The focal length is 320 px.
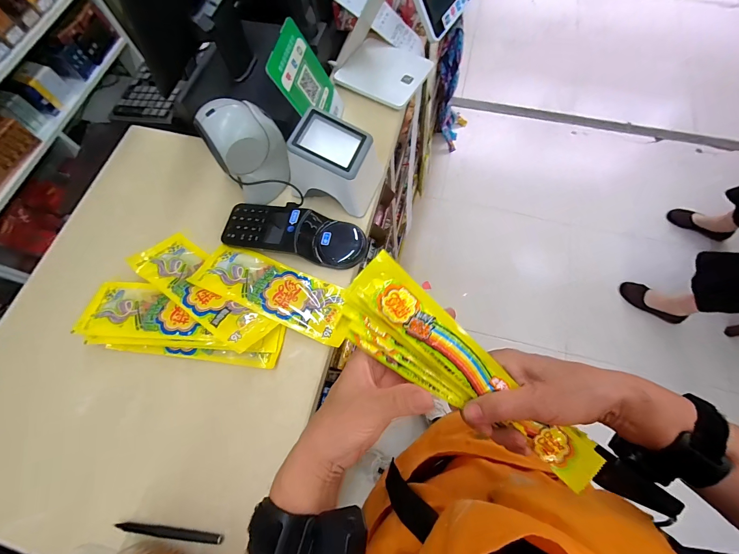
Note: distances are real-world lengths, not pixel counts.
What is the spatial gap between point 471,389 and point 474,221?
141.6 cm

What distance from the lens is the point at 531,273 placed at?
1.496 meters

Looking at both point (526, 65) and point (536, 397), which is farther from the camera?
point (526, 65)

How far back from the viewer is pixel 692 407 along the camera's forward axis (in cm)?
24.5

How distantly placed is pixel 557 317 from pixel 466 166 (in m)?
0.857

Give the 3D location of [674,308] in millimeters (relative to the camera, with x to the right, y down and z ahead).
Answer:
(1168, 120, 1207)

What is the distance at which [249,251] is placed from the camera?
1.601 feet

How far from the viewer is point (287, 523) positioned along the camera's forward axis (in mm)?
232

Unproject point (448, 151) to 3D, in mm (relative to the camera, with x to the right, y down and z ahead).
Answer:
(401, -637, 1597)

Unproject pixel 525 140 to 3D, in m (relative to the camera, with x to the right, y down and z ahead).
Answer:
(0.854, -0.748, 1.726)

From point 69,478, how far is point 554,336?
1.612 metres

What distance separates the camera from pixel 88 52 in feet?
3.640

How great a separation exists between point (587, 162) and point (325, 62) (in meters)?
1.626

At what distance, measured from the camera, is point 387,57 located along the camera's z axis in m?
0.620

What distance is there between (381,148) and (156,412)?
540 mm

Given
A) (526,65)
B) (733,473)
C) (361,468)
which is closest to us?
(733,473)

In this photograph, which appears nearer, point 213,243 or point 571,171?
point 213,243

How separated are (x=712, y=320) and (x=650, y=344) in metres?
0.212

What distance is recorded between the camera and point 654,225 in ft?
4.919

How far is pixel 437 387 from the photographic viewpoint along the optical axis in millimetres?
271

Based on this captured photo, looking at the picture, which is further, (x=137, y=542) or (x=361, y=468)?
(x=361, y=468)

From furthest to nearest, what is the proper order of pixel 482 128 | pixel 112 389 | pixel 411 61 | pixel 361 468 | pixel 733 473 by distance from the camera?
pixel 482 128
pixel 361 468
pixel 411 61
pixel 112 389
pixel 733 473

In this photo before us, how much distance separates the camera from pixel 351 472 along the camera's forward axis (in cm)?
106.0
